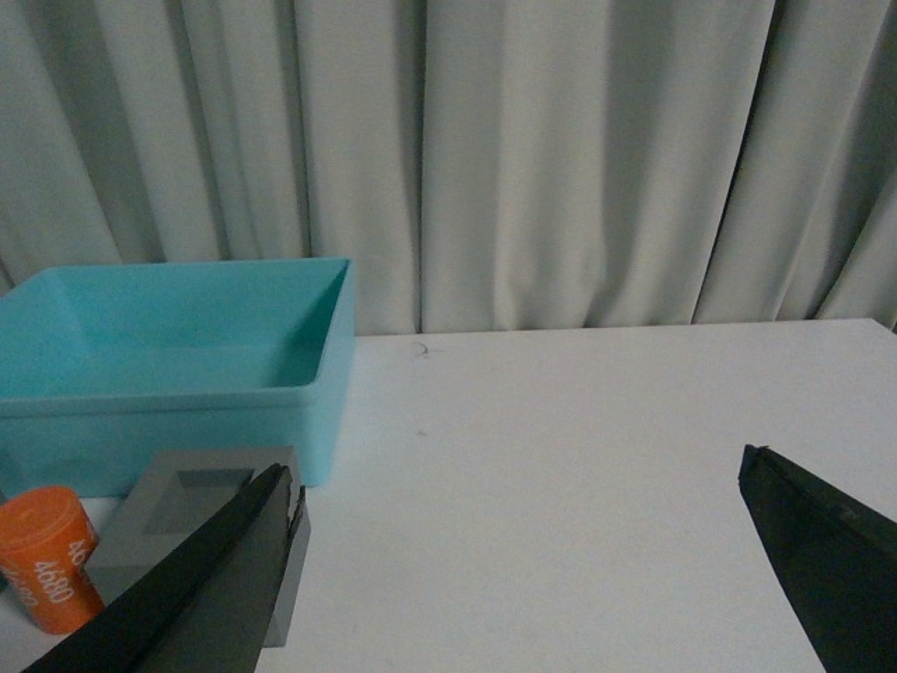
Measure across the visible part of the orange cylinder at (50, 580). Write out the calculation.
Real size ≈ 9.2 cm
Endpoints: (41, 488), (56, 633)
Size in the image = √((56 − 41)² + (633 − 488)²) = 146 px
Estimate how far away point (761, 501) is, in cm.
9.5
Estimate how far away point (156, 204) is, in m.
0.544
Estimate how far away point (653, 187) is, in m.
0.568
